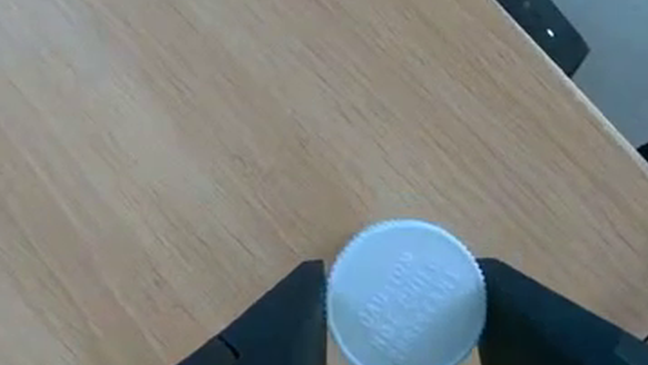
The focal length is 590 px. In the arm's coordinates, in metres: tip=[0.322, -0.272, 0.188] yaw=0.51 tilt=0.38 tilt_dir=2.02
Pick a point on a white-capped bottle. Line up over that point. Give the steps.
White-capped bottle: at (405, 300)
Spot straight below the gripper: (408, 284)
Gap right in the picture ≈ -0.002 m
Gap up in the picture ≈ 0.000 m
Picture right, in the arm's axes = (cos(yaw), sin(yaw)) = (cos(0.51), sin(0.51)) = (0.873, 0.488)
Picture up, in the arm's axes = (-sin(yaw), cos(yaw)) = (-0.488, 0.873)
Move = gap right × picture right + gap up × picture up = -0.002 × (0.873, 0.488) + 0.000 × (-0.488, 0.873) = (-0.002, -0.001) m
New position = tip + move = (0.322, -0.272) + (-0.002, -0.001) = (0.320, -0.273) m
Length of the move = √((-0.002)² + (-0.001)²) = 0.002 m
Lined up before moving (within 0.02 m)? 0.002 < 0.02, so yes
